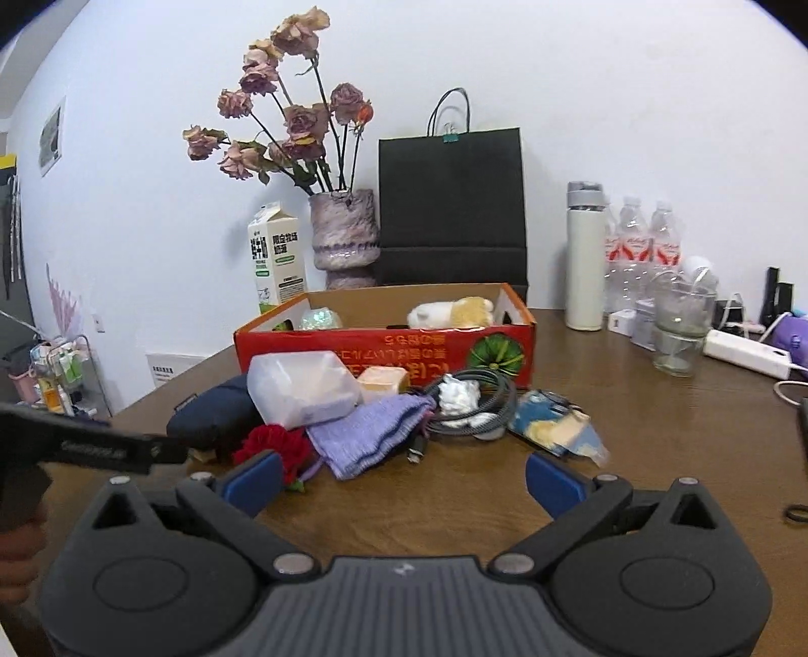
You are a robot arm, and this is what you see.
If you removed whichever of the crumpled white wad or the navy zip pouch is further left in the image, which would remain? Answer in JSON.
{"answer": "the crumpled white wad"}
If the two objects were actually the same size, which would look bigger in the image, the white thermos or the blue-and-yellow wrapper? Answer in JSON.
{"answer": "the blue-and-yellow wrapper"}
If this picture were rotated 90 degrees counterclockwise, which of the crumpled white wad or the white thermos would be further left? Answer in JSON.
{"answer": "the white thermos"}
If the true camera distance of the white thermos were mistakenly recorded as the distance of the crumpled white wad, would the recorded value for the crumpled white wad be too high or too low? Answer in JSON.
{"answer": "too high"}
